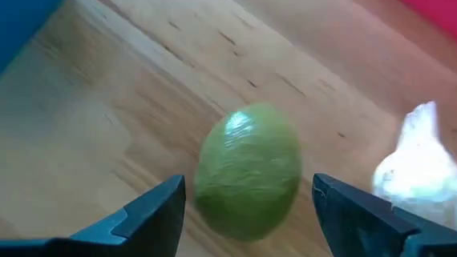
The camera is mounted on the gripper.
If I tell you to grab whichever is farther left in the image, which do you take, the garlic bulb or the green fruit @ (248, 173)?
1: the garlic bulb 2: the green fruit
-> 2
To push the garlic bulb toward the green fruit @ (248, 173), which side of the garlic bulb does my hand go on, right or left, from the camera's view?
1: left 2: right
-> 2
